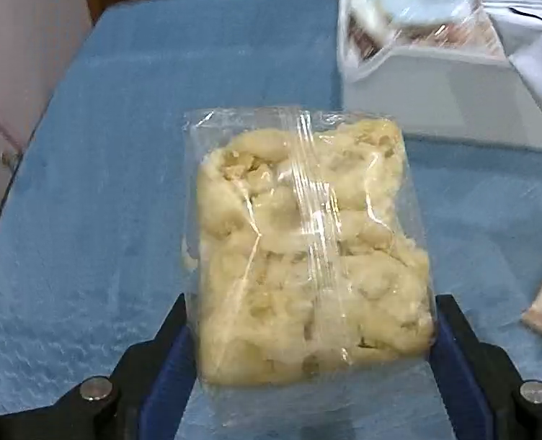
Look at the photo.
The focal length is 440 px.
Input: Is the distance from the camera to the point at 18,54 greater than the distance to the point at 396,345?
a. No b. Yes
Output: b
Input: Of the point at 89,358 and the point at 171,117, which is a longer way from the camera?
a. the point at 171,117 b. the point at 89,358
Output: a
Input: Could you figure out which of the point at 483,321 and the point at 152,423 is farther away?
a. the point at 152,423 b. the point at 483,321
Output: b
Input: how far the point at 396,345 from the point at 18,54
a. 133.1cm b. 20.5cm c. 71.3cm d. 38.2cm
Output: a
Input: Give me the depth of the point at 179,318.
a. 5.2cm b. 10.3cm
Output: b
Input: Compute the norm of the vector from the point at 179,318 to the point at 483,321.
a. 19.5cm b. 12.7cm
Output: a
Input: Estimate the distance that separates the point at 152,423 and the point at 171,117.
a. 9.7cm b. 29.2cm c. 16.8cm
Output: b
